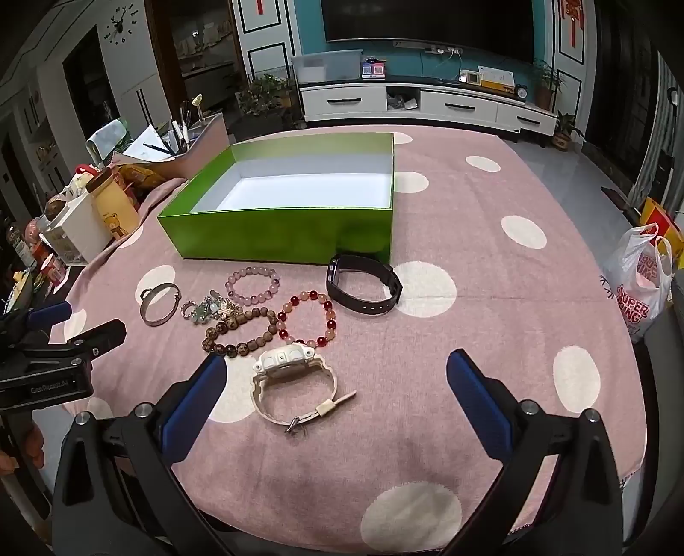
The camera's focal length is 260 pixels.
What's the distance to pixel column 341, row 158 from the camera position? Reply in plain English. As far as I can tell, pixel column 341, row 158 is 381 millimetres from the camera.
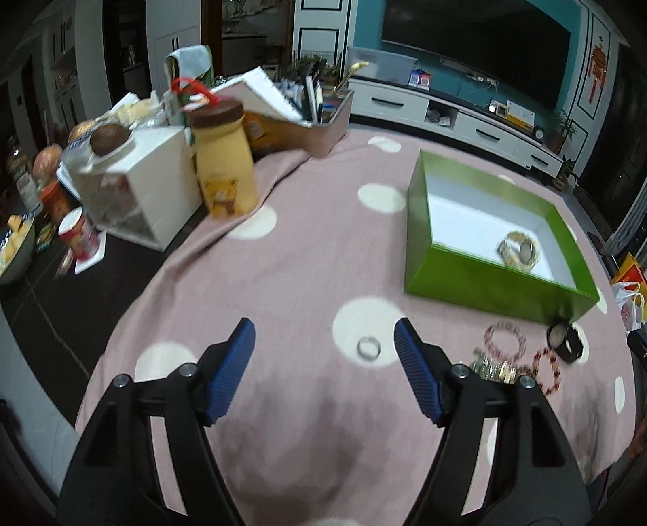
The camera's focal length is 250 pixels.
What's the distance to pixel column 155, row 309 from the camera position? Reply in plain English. As far as I can tell, pixel column 155, row 309 is 193 millimetres from the camera.
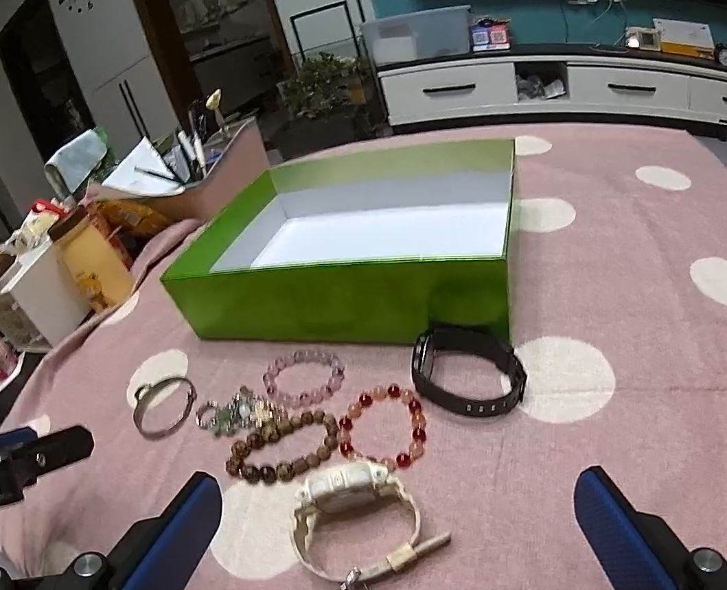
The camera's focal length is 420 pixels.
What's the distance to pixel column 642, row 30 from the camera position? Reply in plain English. As far as I can tell, pixel column 642, row 30 is 1411 millimetres from the camera.
